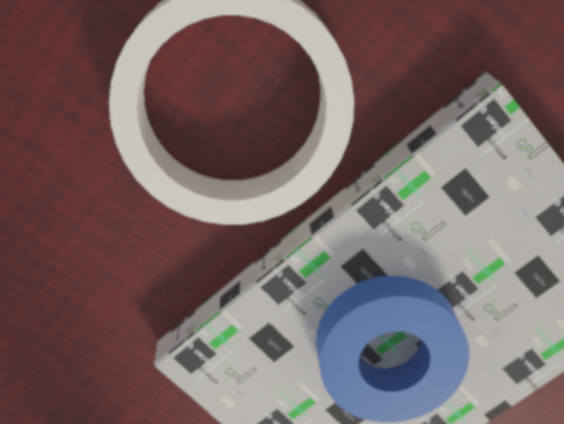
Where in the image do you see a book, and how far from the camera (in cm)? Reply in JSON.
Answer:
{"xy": [448, 234], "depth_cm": 33.9}

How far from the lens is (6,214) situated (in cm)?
34.7

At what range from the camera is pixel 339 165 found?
34.7 centimetres

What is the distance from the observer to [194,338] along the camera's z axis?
0.354 meters

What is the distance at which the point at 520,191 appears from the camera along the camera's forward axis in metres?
0.333

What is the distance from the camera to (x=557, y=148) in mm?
349

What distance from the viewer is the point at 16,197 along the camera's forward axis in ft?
1.130

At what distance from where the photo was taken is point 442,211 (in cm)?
33.5

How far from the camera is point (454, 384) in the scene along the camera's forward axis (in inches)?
13.68

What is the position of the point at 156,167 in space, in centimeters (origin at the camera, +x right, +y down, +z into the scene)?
(-5.2, -1.8, 31.7)
